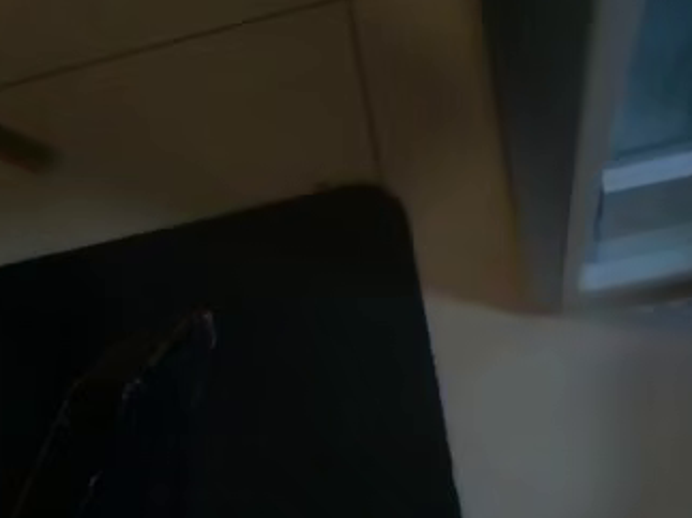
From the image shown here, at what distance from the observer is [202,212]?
0.814 m

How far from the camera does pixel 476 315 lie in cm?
70.3

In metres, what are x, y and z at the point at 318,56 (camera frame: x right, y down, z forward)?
(-0.024, -0.190, 0.815)

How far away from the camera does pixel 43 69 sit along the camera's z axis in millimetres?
881

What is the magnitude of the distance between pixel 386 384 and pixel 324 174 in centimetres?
20.1

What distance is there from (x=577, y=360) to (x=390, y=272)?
0.171 meters

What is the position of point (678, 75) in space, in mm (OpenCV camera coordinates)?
(232, -128, 585)

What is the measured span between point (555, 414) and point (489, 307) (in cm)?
10.1

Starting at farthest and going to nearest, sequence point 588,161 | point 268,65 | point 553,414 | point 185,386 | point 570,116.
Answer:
point 268,65 > point 553,414 > point 588,161 > point 570,116 > point 185,386

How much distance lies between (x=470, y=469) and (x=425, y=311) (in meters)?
0.133

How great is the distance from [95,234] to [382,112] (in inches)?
11.72

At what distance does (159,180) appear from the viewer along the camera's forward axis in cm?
83.5

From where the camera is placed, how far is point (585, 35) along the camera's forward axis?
18.7cm

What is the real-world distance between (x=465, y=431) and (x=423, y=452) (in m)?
0.038

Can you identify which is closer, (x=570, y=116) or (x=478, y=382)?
(x=570, y=116)

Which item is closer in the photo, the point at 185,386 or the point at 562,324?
the point at 185,386

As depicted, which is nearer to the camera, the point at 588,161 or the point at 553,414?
the point at 588,161

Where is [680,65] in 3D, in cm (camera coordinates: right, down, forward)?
(23.4, -13.6, 58.6)

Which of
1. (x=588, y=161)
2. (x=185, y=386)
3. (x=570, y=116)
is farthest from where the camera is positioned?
(x=588, y=161)

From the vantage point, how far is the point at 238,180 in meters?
0.810

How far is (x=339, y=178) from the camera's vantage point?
30.60 inches

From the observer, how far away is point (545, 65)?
0.662 ft

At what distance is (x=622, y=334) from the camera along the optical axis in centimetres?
67.0
